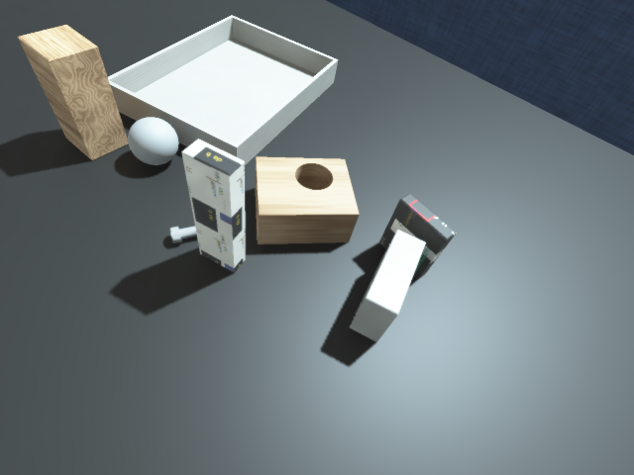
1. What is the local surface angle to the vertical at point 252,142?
approx. 1°
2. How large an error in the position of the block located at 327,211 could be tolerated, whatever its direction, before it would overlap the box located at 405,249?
approx. 1.2 in
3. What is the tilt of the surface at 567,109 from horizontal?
approx. 90°
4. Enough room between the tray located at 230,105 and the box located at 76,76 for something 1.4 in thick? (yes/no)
no
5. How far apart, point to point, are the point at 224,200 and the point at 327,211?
approx. 3.4 in
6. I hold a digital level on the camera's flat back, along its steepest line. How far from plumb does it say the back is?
approx. 52°
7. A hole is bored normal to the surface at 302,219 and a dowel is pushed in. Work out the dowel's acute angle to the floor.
approx. 2°
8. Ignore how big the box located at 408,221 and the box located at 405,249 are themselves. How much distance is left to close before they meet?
approx. 0.2 in
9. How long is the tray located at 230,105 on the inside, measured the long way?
approx. 7.5 in
